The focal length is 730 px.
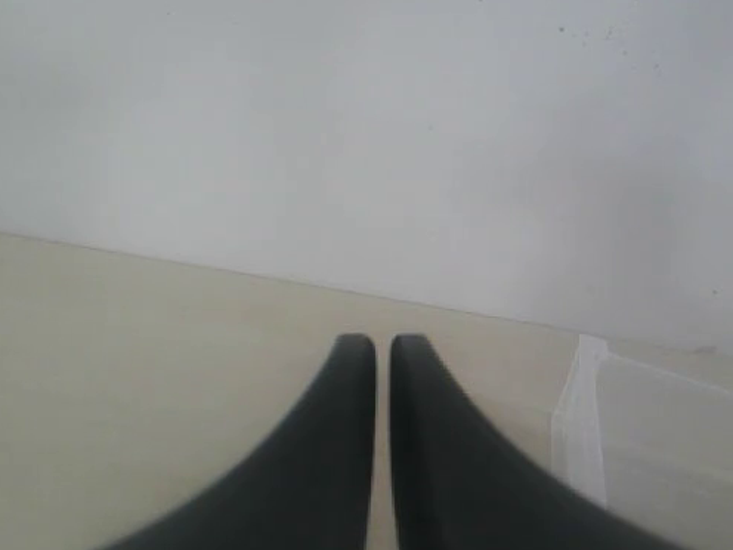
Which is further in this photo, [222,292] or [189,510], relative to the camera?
[222,292]

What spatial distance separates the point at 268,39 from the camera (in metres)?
0.52

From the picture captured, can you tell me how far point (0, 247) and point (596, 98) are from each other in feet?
1.70

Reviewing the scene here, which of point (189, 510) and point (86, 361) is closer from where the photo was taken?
point (189, 510)

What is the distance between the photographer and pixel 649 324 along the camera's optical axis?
55.9 cm

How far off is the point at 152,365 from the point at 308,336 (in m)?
0.12

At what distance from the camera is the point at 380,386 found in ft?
0.35

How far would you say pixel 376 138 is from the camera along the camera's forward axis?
535 mm

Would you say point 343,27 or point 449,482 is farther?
point 343,27

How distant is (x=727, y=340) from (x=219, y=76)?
0.43 m

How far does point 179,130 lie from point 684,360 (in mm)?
435

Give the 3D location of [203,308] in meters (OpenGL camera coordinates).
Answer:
(-0.132, -0.026, -0.600)

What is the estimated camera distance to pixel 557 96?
1.598 ft

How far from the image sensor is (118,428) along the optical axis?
0.47m

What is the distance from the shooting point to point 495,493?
0.236 feet

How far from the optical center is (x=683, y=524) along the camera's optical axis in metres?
0.44

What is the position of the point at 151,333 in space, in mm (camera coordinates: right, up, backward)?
(-162, -43, -561)

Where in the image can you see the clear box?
(584, 414)
